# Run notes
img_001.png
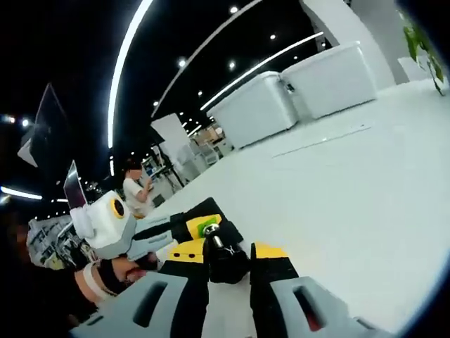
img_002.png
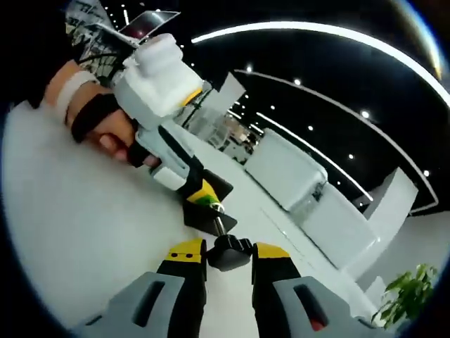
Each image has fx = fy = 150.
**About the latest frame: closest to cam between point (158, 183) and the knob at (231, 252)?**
The knob at (231, 252)

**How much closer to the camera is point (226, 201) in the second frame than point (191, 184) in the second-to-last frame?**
0.356 meters

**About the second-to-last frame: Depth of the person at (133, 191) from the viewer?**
1.291 meters

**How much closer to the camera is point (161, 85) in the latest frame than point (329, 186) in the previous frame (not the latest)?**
0.061 meters

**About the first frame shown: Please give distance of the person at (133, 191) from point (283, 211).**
1.569 meters

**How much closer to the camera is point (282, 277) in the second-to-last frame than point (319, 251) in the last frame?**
0.432 meters

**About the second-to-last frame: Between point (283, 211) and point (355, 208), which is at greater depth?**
Point (283, 211)

